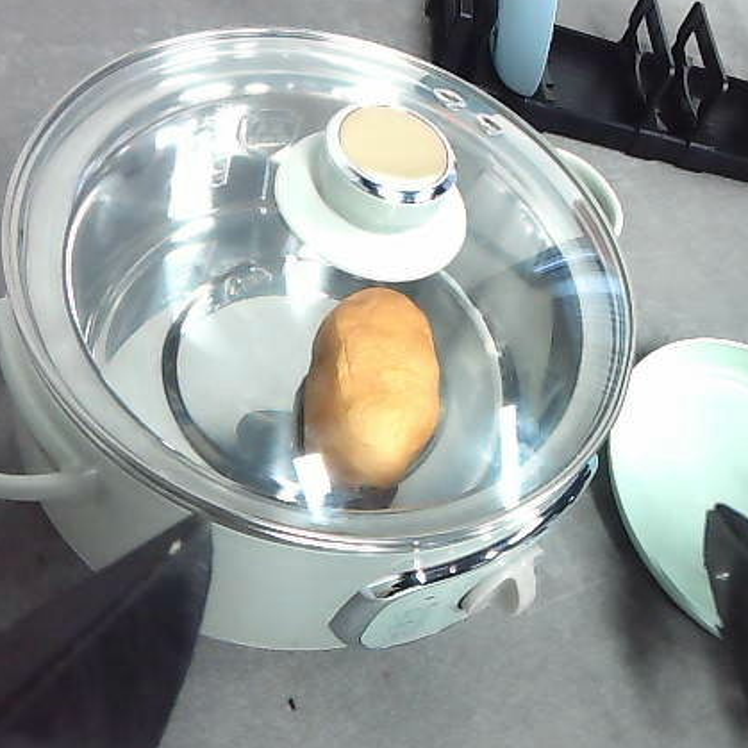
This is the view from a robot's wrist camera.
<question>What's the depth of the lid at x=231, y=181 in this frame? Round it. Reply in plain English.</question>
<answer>The estimated depth of the lid at x=231, y=181 from the camera is 39 centimeters.</answer>
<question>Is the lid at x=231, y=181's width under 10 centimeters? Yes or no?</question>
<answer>No</answer>
